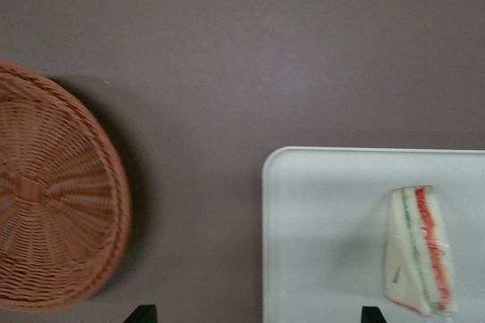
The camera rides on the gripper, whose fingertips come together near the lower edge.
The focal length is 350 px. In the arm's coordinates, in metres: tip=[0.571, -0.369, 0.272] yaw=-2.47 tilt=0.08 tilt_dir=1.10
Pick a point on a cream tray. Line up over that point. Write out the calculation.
Cream tray: at (317, 248)
Spot straight below the gripper: (292, 198)
Gap right in the picture: about 0.031 m
Gap up in the picture: about -0.064 m
Picture right, in the arm's axes = (cos(yaw), sin(yaw)) = (cos(-2.47), sin(-2.47)) = (-0.783, -0.622)
Picture up, in the arm's axes = (-sin(yaw), cos(yaw)) = (0.622, -0.783)
Move = gap right * picture right + gap up * picture up = 0.031 * (-0.783, -0.622) + (-0.064) * (0.622, -0.783) = (-0.064, 0.031) m
New position = tip + move = (0.571, -0.369) + (-0.064, 0.031) = (0.507, -0.338) m
Length of the move = sqrt((-0.064)^2 + 0.031^2) = 0.071 m
Lined up before moving (within 0.02 m)? 0.071 >= 0.02, so no
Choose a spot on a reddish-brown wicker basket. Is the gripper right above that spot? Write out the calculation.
Reddish-brown wicker basket: at (49, 221)
Spot straight below the gripper: (292, 198)
Gap right in the picture: about -0.312 m
Gap up in the picture: about -0.028 m
Picture right, in the arm's axes = (cos(yaw), sin(yaw)) = (cos(-2.47), sin(-2.47)) = (-0.783, -0.622)
Picture up, in the arm's axes = (-sin(yaw), cos(yaw)) = (0.622, -0.783)
Move = gap right * picture right + gap up * picture up = -0.312 * (-0.783, -0.622) + (-0.028) * (0.622, -0.783) = (0.227, 0.216) m
New position = tip + move = (0.571, -0.369) + (0.227, 0.216) = (0.798, -0.153) m
Length of the move = sqrt(0.227^2 + 0.216^2) = 0.313 m
Lined up (within 0.02 m)? 0.313 >= 0.02, so no
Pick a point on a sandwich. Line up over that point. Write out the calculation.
Sandwich: at (421, 252)
Spot straight below the gripper: (292, 198)
Gap right in the picture: about 0.134 m
Gap up in the picture: about -0.041 m
Picture right, in the arm's axes = (cos(yaw), sin(yaw)) = (cos(-2.47), sin(-2.47)) = (-0.783, -0.622)
Picture up, in the arm's axes = (-sin(yaw), cos(yaw)) = (0.622, -0.783)
Move = gap right * picture right + gap up * picture up = 0.134 * (-0.783, -0.622) + (-0.041) * (0.622, -0.783) = (-0.130, -0.051) m
New position = tip + move = (0.571, -0.369) + (-0.130, -0.051) = (0.441, -0.420) m
Length of the move = sqrt((-0.130)^2 + (-0.051)^2) = 0.140 m
Lined up before moving (within 0.02 m)? 0.140 >= 0.02, so no
